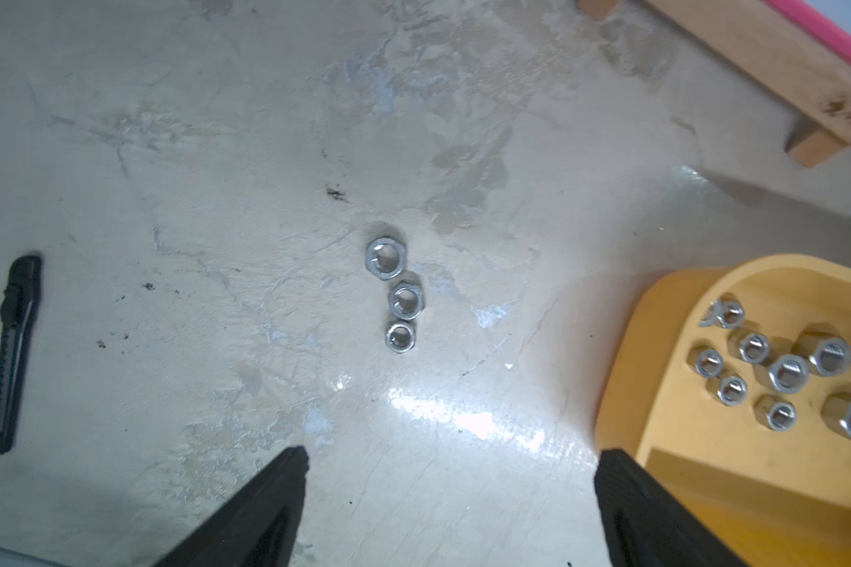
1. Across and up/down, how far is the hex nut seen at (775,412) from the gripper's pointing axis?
Shift 21.1 centimeters right and 8.5 centimeters down.
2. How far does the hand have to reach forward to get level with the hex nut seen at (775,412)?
I'd say 9.5 centimeters.
